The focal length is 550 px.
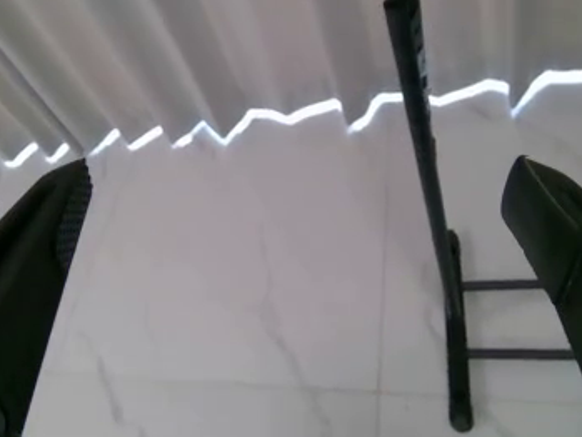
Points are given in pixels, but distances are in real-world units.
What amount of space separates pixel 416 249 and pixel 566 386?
0.379 m

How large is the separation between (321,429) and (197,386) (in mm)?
280

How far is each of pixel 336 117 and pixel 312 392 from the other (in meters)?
0.753

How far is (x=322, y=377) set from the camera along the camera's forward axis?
3.635 feet

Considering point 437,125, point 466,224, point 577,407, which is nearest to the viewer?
point 577,407

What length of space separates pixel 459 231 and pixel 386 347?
0.312 m

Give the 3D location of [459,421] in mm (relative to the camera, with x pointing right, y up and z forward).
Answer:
(290, -351, 980)

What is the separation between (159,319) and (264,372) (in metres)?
0.303

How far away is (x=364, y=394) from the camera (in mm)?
1068

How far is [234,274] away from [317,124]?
0.495 metres

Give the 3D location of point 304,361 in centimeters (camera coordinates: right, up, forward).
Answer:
(2.6, -29.2, 113.5)

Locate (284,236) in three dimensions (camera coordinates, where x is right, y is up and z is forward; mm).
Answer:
(-18, -42, 1332)

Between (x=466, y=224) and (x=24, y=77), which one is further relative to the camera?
(x=24, y=77)

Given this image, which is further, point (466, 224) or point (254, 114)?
point (254, 114)

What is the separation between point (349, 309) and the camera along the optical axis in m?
1.176

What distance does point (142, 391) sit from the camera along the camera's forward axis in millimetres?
1184

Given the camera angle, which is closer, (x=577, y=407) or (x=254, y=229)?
(x=577, y=407)

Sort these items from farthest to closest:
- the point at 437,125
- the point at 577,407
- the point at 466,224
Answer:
the point at 437,125 → the point at 466,224 → the point at 577,407

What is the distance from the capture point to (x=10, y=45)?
1.405m

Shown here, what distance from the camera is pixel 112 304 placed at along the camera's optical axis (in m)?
1.343

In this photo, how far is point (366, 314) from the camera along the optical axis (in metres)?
1.158

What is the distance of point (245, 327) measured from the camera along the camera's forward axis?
3.986 ft

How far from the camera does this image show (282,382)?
112.0cm
